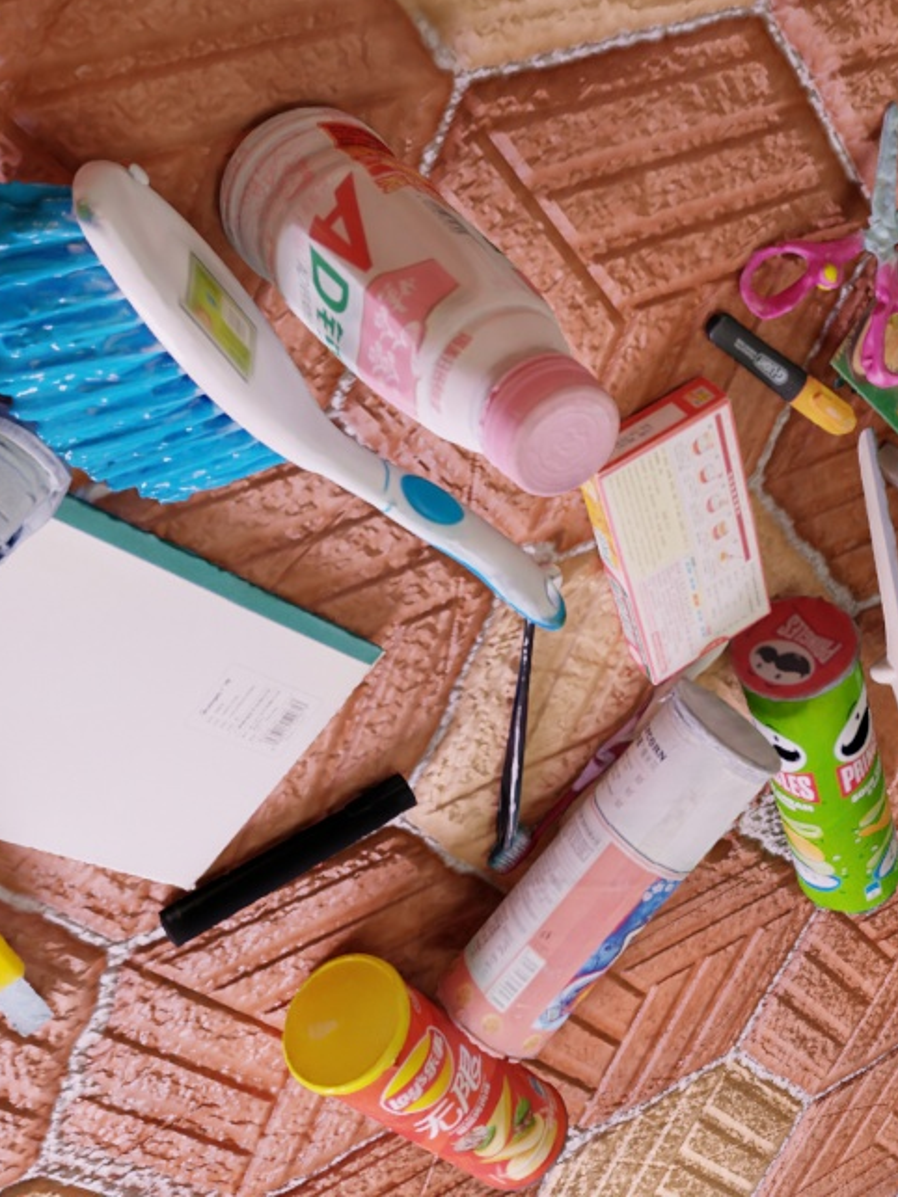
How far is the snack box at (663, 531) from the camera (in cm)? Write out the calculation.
Opposite edges: (647, 406), (713, 653)
True span parallel to the image plane ~ 12.8 cm
Span in pixels = sqrt((713 - 647)**2 + (653 - 406)**2) = 256 px
Focal length ~ 1710 px
Depth = focal length * true span / span in pixels = 1710 * 12.8 / 256 = 85.5 cm
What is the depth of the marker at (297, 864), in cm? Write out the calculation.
Opposite edges: (164, 929), (410, 788)
True span parallel to the image plane ~ 13.6 cm
Span in pixels = sqrt((410 - 164)**2 + (929 - 788)**2) = 284 px
Depth = focal length * true span / span in pixels = 1710 * 13.6 / 284 = 81.9 cm
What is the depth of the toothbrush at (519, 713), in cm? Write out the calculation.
Opposite edges: (551, 549), (497, 871)
True span parallel to the image plane ~ 16.5 cm
Span in pixels = sqrt((551 - 497)**2 + (871 - 549)**2) = 326 px
Depth = focal length * true span / span in pixels = 1710 * 16.5 / 326 = 86.5 cm
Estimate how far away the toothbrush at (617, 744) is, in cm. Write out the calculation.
Opposite edges: (721, 644), (501, 874)
True span parallel to the image plane ~ 17.2 cm
Span in pixels = sqrt((721 - 501)**2 + (874 - 644)**2) = 318 px
Depth = focal length * true span / span in pixels = 1710 * 17.2 / 318 = 92.5 cm
